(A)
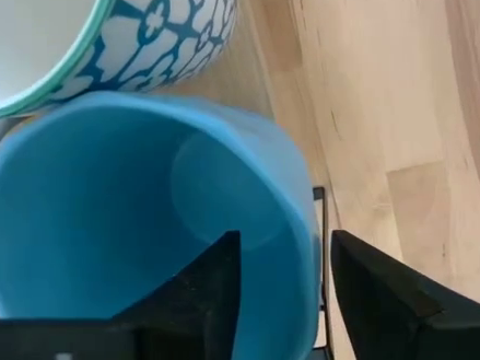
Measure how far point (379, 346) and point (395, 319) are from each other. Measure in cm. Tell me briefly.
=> Just about 1 cm.
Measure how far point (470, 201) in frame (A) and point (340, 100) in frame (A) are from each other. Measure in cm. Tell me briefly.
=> The distance is about 14 cm.
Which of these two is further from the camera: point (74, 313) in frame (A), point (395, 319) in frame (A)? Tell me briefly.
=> Point (74, 313) in frame (A), it's more distant.
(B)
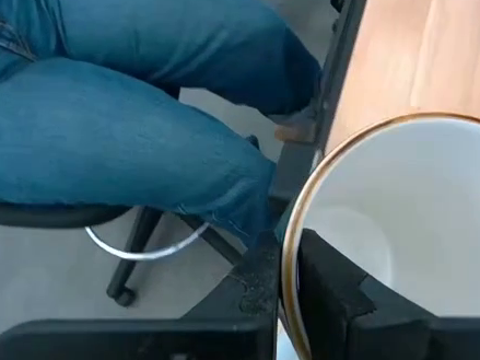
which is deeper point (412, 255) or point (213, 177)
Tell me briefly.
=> Point (213, 177) is the more distant one.
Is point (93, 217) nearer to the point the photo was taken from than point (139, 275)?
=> yes
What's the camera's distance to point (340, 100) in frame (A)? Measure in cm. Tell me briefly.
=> Depth: 29 cm.
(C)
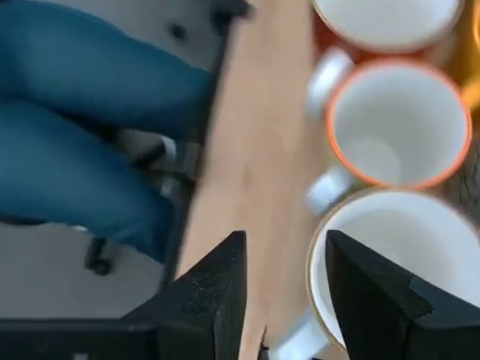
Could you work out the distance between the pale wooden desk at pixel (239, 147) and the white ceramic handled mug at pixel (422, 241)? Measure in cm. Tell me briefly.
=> It's about 31 cm.
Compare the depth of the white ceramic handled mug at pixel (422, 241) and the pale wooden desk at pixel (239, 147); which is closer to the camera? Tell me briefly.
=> Closer: the white ceramic handled mug
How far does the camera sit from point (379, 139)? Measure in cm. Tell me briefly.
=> It's about 23 cm away.
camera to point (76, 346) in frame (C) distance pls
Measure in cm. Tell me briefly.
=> Depth: 4 cm.
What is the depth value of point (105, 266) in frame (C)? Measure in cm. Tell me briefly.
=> Approximately 118 cm.
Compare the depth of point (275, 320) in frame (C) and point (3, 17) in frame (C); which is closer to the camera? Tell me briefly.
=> Point (275, 320) in frame (C), by the look of it.
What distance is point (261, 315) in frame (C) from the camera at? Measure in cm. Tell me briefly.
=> Roughly 42 cm from the viewpoint.
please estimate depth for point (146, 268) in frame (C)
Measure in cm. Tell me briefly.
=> It's 116 cm away.
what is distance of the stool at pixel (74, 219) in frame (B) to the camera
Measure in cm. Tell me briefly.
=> About 48 cm.
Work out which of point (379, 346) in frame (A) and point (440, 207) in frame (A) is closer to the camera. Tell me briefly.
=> point (379, 346) in frame (A)
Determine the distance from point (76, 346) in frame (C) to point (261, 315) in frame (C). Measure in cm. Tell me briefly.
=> It comes to 41 cm.
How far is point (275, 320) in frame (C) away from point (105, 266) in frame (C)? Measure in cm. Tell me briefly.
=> About 91 cm.
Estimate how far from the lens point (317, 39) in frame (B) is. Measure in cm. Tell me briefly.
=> Its depth is about 110 cm.
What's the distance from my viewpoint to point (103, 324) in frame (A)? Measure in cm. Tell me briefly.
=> I'd estimate 4 cm.
